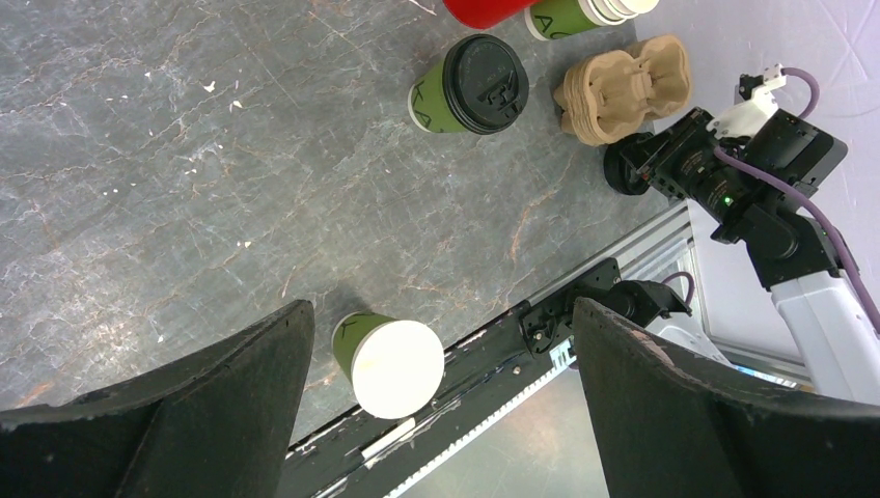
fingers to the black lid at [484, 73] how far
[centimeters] I'd put it at 31.6 centimeters.
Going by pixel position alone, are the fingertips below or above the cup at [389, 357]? In the camera image, the fingertips are above the cup at [389, 357].
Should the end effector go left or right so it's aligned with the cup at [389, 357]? My answer: left.
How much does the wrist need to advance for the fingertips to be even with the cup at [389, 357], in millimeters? Around 96 millimeters forward.
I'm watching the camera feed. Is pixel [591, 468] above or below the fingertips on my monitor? In the image, pixel [591, 468] is below the fingertips.
